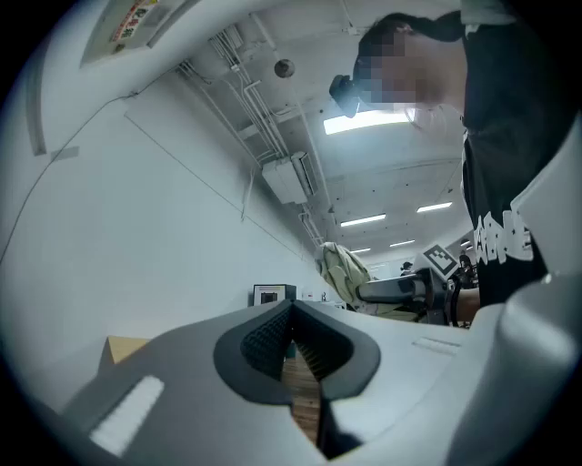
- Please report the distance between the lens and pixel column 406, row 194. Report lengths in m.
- 3.36 metres
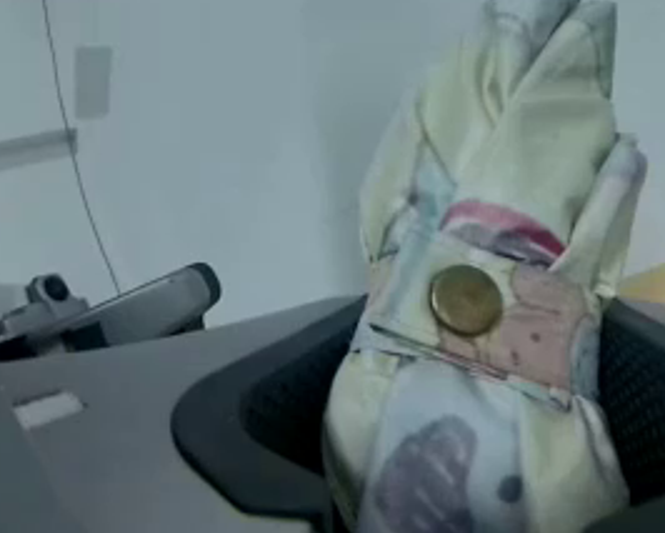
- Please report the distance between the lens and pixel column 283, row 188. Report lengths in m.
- 0.72 metres
